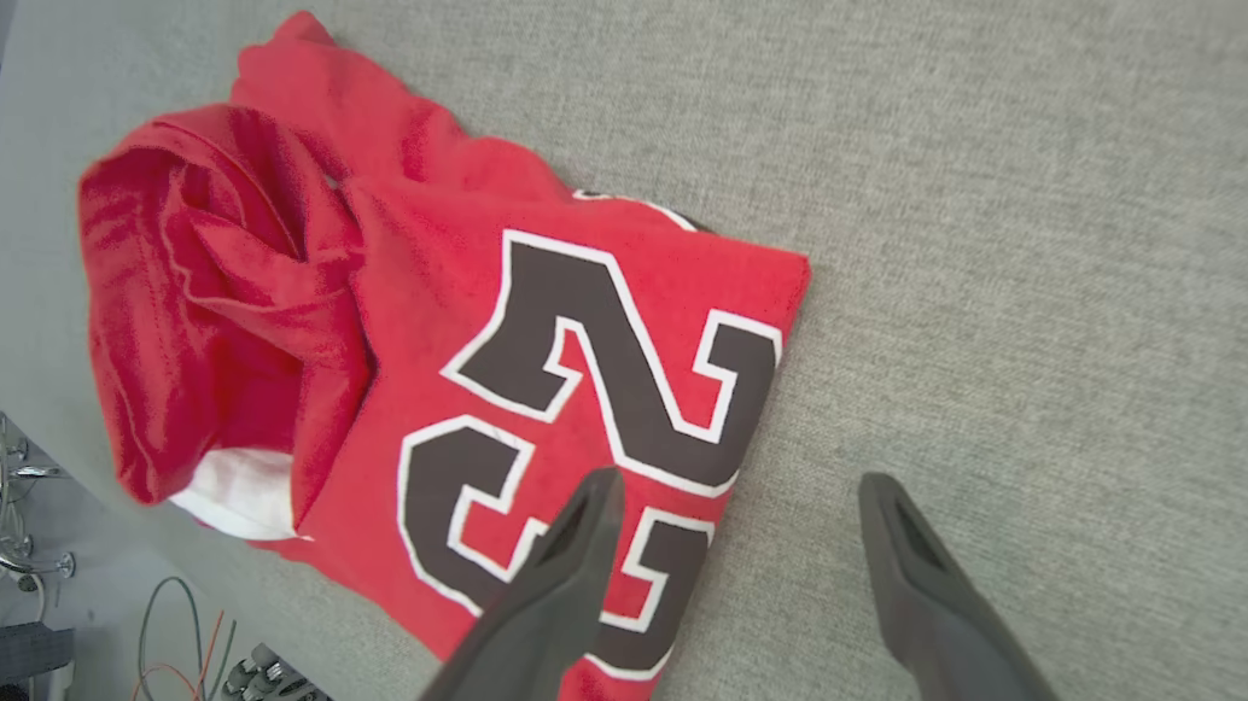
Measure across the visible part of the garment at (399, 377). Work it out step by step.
Physical size ≈ 14.1 cm
Endpoints: (308, 563), (514, 145)
Size in pixels = √((514 − 308)² + (563 − 145)²) = 466 px
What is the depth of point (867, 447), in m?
0.139
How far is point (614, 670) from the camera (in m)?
0.142
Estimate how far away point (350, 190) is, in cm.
16.2
